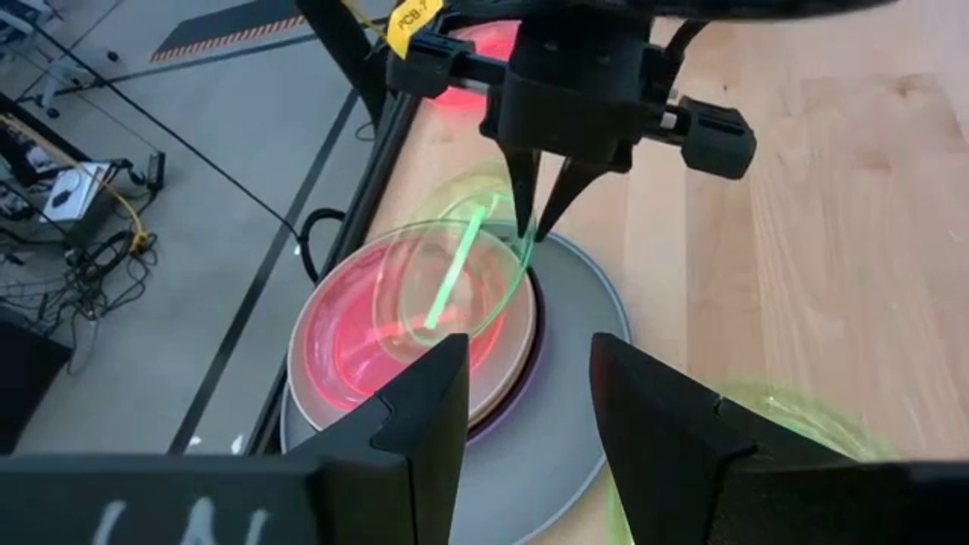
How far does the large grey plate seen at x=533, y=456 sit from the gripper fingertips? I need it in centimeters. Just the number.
22.5
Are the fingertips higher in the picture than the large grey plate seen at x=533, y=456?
yes
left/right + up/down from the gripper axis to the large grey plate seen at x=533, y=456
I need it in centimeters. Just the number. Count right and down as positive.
(1.8, 15.9)
